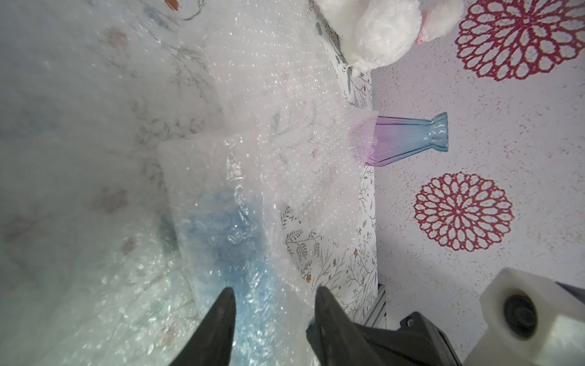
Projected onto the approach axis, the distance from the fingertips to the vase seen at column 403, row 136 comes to 27.9 centimetres.
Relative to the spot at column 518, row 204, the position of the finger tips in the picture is lower.
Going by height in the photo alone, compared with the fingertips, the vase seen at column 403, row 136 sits higher.
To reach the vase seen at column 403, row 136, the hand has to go right.
